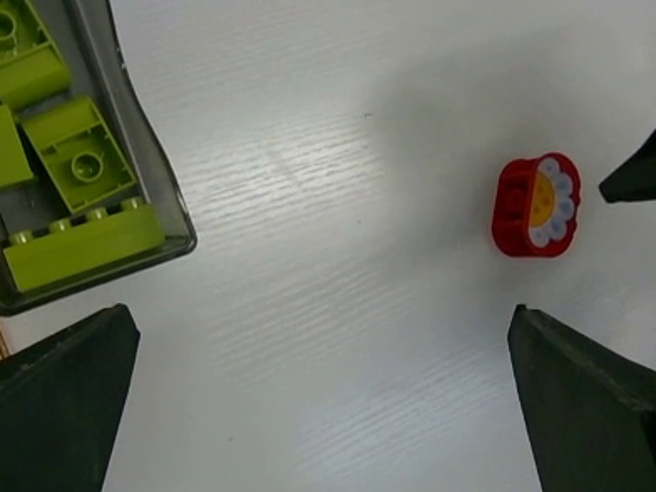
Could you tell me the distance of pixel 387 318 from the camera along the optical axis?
375 mm

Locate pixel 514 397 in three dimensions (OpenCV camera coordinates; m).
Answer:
(0.117, 0.095, 0.407)

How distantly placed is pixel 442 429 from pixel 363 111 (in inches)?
7.55

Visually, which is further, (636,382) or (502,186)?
(502,186)

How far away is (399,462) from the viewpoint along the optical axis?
376mm

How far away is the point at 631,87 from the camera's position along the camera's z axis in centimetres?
45.0

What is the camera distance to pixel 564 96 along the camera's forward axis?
427 mm

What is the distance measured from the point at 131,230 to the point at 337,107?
0.455 ft

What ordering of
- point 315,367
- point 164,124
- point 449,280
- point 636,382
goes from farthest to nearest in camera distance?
1. point 449,280
2. point 315,367
3. point 164,124
4. point 636,382

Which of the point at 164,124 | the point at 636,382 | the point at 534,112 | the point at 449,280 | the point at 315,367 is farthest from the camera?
the point at 534,112

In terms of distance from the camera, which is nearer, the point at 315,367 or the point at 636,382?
the point at 636,382

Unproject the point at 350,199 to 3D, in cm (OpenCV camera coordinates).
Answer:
(1.3, -2.6, 36.7)

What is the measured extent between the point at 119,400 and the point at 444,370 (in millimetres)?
273

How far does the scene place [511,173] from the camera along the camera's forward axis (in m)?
0.398

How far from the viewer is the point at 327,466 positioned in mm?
359

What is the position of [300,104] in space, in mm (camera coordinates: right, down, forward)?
(-15, -77, 357)

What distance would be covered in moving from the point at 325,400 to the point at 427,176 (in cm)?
14.2

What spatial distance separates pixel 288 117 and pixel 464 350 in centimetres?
17.2

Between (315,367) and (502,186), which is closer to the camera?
(315,367)

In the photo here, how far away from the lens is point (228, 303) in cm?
34.1

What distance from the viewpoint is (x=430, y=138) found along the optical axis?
388 mm

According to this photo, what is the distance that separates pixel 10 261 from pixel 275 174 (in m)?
0.137

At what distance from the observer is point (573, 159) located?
42.9 cm
